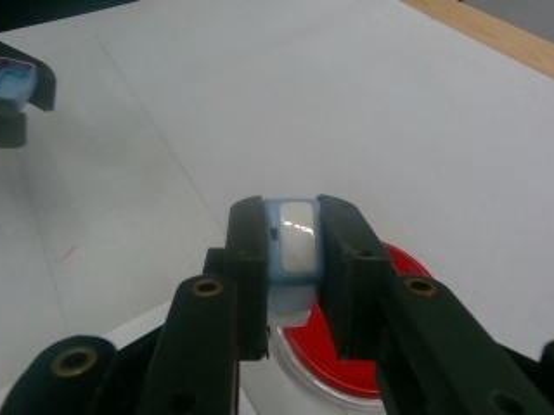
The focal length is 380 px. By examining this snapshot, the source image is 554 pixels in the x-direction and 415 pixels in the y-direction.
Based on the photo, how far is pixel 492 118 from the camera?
281 mm

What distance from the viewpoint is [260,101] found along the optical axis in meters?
0.289

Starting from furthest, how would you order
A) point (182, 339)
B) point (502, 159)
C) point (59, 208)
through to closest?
point (502, 159)
point (59, 208)
point (182, 339)

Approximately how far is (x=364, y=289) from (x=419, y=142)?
0.700 ft

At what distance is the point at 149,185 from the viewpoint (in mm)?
233

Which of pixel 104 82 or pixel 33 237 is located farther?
pixel 104 82

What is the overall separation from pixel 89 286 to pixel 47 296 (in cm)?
2.1

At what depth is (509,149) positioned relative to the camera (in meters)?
0.261

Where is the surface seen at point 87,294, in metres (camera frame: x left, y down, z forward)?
(0.097, 0.045, 0.186)

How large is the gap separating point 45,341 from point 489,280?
0.221m

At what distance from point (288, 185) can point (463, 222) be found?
4.07 inches

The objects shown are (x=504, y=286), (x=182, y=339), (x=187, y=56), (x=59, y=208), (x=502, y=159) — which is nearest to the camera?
(x=182, y=339)

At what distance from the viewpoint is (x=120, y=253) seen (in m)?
0.202

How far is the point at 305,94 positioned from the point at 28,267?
0.726 ft

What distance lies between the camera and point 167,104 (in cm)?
28.3

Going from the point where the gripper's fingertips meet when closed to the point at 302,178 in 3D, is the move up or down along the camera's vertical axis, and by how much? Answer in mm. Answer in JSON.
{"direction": "up", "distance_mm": 24}

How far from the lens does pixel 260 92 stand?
0.972 ft

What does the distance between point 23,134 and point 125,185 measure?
7.4cm

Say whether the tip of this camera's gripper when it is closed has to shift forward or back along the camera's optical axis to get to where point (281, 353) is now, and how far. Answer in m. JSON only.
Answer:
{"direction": "forward", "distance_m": 0.059}

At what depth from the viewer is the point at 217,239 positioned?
0.688 feet

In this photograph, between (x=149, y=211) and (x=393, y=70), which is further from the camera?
(x=393, y=70)

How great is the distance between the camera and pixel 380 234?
215mm

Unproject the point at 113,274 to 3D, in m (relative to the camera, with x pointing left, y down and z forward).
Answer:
(0.086, 0.035, 0.194)

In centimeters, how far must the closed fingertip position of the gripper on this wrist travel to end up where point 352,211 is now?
2.4

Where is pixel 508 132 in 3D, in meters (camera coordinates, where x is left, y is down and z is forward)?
(-0.163, -0.053, 0.272)

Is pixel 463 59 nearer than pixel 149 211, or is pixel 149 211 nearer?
pixel 149 211

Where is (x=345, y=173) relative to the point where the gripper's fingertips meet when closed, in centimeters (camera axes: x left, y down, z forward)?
(-4.1, -2.8, 13.1)
